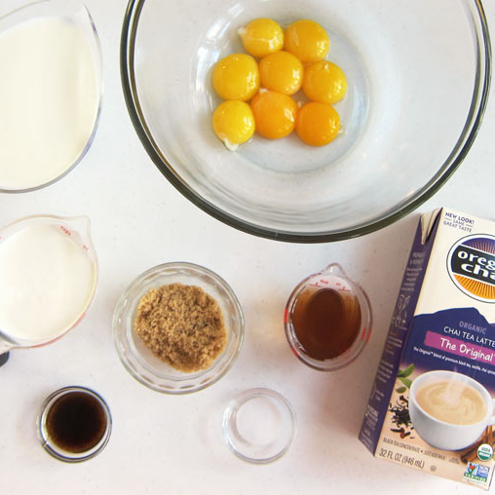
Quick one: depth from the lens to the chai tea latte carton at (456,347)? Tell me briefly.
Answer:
About 59.4 cm from the camera.
